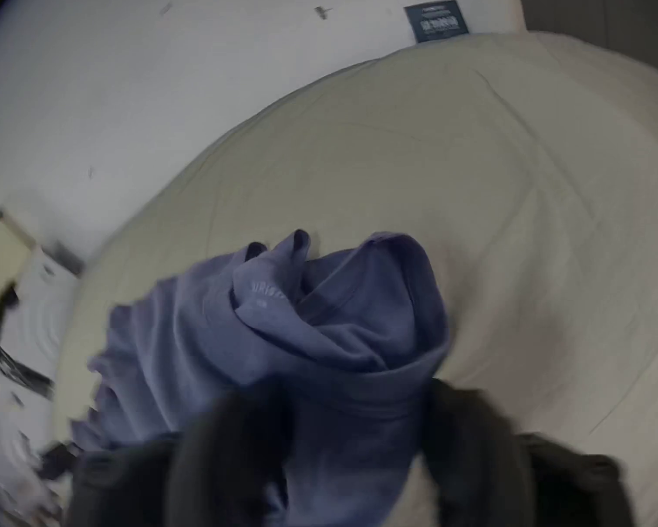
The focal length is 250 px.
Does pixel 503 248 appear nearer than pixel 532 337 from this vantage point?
No

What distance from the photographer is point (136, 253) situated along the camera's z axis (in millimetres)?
393

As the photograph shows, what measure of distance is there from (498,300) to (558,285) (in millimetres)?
37

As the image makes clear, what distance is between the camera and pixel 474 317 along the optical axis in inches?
4.22

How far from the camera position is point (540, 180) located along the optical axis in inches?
4.86

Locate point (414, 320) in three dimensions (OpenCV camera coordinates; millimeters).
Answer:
(41, 28, 113)

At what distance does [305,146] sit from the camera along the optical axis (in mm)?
287

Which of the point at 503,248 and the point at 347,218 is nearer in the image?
the point at 503,248

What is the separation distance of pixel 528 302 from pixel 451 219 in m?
0.070

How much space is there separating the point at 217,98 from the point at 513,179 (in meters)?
0.775

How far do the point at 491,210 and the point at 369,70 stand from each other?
0.466 metres

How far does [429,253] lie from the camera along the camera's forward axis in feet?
0.449

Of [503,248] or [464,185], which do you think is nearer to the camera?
[503,248]

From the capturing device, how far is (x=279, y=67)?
0.549 meters

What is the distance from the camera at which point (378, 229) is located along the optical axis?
6.42 inches

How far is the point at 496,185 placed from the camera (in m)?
0.138

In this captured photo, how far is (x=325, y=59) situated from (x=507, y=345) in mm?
767

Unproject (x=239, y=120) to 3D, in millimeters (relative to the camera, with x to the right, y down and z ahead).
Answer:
(-279, -430, 646)

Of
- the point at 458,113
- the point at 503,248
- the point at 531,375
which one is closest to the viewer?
the point at 531,375

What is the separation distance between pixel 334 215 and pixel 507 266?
0.127 metres

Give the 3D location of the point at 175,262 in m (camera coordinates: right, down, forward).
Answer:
(-0.194, -0.003, 0.276)

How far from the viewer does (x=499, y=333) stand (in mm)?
97

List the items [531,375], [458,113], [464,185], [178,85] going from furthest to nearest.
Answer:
1. [178,85]
2. [458,113]
3. [464,185]
4. [531,375]
